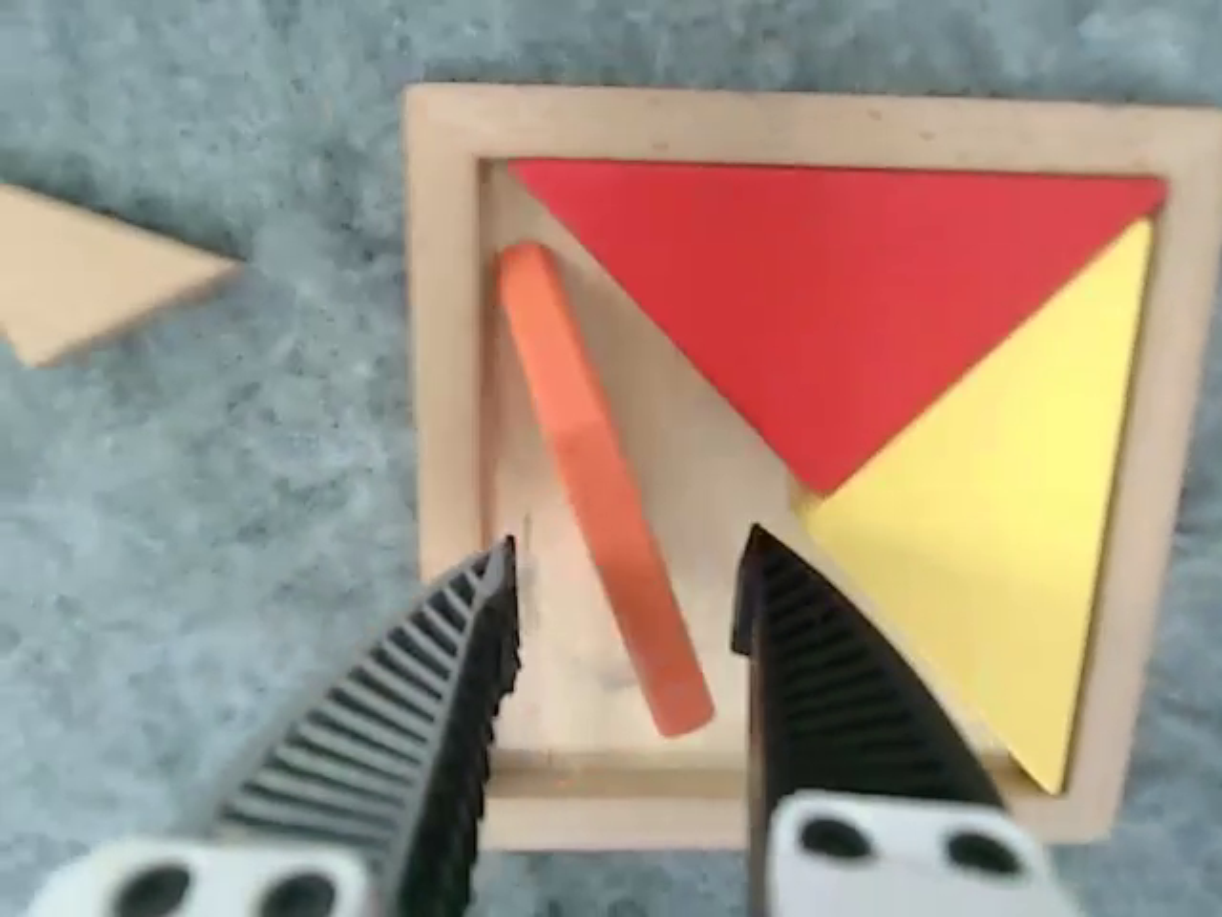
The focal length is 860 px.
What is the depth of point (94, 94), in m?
0.129
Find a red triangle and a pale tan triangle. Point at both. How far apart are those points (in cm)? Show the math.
Red triangle: at (841, 287), depth ≈ 13.0 cm
Pale tan triangle: at (86, 287), depth ≈ 12.7 cm
Offset across the image ≈ 11.1 cm
Depth offset = 13.0 - 12.7 = 0.3 cm
Straight-line distance = sqrt(offset across the image^2 + depth offset^2) = sqrt(11.1^2 + 0.3^2) = 11.1 cm
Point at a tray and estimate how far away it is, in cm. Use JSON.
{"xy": [443, 383], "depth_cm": 13.1}
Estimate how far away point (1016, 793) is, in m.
0.153
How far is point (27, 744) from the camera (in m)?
0.151
